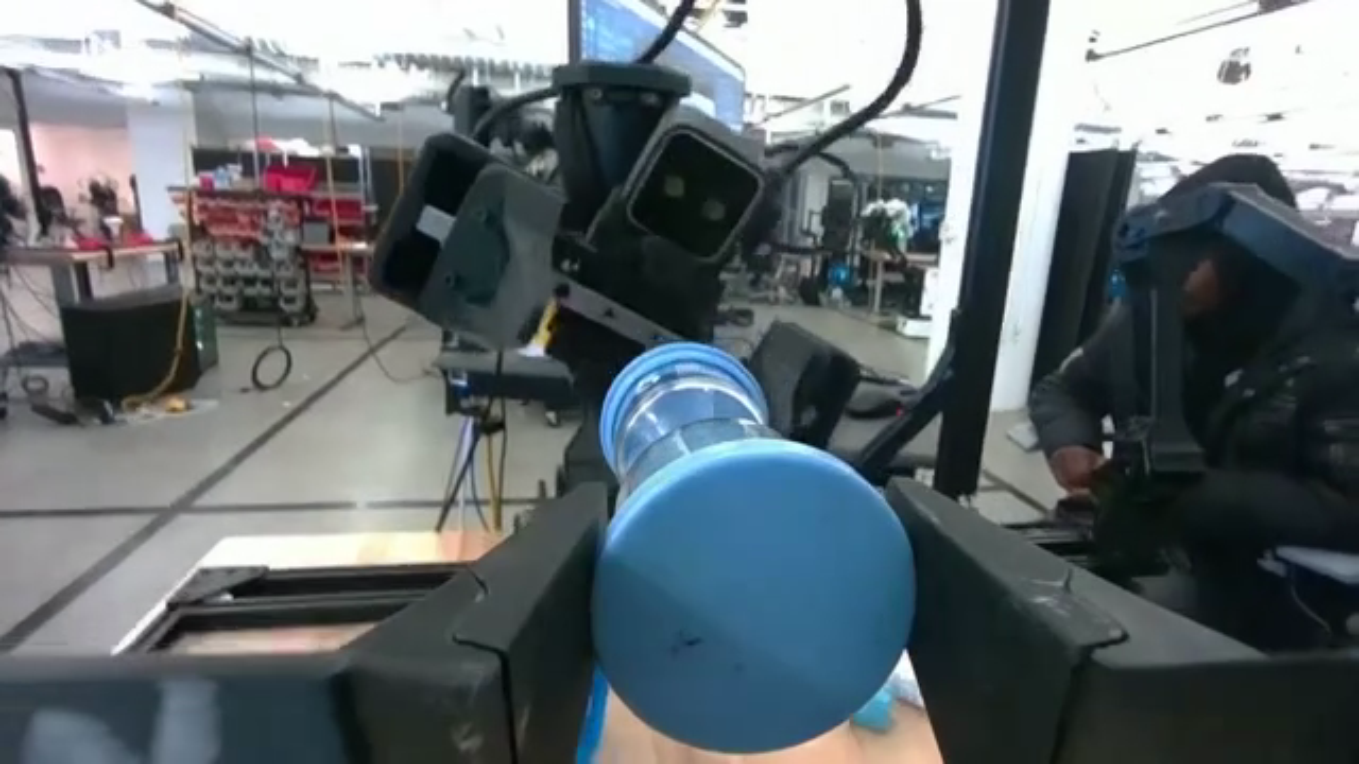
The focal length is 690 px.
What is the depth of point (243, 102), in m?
4.428
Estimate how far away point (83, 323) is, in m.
3.311
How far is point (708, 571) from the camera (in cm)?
8.5
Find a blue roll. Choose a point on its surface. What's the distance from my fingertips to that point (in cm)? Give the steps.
Where the fingertips would meet: pixel (749, 508), depth ≈ 11.0 cm
Blue roll: pixel (757, 571), depth ≈ 8.6 cm
Ahead = object depth - fingertip depth = 8.6 - 11.0 = -2.4 cm
Right of the fingertips ≈ -0.1 cm
Down from the fingertips ≈ 0.4 cm
Total distance = √(ahead² + right² + down²) = √((-2.4)² + (-0.1)² + 0.4²) = 2.4 cm
